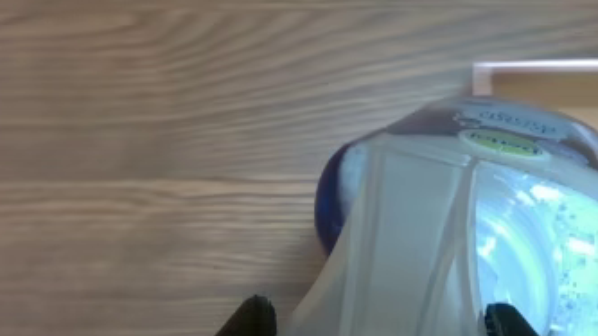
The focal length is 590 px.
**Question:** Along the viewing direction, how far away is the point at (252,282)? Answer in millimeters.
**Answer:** 403

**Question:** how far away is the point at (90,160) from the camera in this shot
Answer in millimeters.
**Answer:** 426

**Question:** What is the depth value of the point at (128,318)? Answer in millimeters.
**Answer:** 408

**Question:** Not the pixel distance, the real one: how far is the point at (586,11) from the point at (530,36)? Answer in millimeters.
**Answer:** 49

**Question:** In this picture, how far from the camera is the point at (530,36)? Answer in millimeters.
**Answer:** 407

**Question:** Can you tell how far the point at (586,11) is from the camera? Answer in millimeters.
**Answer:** 406

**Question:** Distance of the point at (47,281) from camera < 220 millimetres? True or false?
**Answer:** false

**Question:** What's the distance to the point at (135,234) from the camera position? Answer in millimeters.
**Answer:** 415

